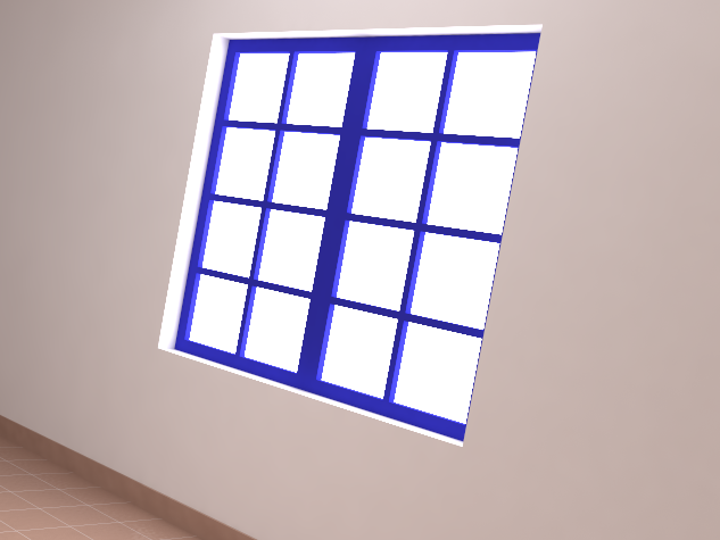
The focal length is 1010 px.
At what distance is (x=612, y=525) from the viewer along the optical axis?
3.00m

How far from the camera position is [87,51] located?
17.0 feet

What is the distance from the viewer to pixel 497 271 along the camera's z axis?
133 inches

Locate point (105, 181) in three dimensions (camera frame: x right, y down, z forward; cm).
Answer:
(-125, -44, 495)

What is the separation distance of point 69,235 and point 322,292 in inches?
68.0

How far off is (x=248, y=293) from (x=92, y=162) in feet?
4.26

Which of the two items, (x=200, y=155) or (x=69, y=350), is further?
(x=69, y=350)

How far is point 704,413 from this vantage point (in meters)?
2.87

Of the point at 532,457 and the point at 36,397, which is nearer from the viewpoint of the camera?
the point at 532,457

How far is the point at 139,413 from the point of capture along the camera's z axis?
456 cm

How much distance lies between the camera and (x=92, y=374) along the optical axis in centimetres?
484

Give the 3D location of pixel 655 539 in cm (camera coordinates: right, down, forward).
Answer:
(85, 78, 291)

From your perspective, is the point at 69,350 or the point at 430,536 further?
the point at 69,350

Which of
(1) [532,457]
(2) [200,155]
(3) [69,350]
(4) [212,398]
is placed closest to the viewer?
(1) [532,457]

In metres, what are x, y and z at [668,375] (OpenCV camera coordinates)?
(0.90, 0.31, 2.95)

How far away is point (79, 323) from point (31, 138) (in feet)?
3.83

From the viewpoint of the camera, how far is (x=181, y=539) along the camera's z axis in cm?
411

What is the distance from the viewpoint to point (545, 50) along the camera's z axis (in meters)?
3.35

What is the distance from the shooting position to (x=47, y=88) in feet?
17.7

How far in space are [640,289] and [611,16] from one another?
0.87 metres

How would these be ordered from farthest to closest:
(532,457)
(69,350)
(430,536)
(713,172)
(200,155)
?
(69,350)
(200,155)
(430,536)
(532,457)
(713,172)

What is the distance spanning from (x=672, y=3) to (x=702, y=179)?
55cm

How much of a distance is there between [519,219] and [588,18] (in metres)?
0.67
